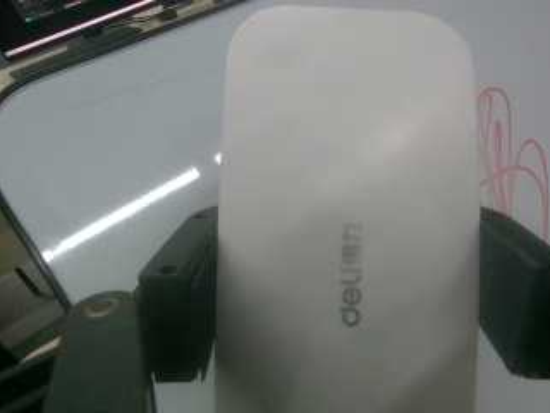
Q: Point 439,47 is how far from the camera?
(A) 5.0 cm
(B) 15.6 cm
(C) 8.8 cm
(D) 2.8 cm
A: (C)
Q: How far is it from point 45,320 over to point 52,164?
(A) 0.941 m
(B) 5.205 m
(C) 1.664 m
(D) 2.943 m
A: (C)
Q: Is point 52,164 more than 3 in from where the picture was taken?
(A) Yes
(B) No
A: (A)
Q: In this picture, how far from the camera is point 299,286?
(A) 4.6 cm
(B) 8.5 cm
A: (B)
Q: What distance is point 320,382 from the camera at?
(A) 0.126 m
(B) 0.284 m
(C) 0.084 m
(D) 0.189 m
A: (C)
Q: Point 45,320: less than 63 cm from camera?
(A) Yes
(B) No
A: (B)
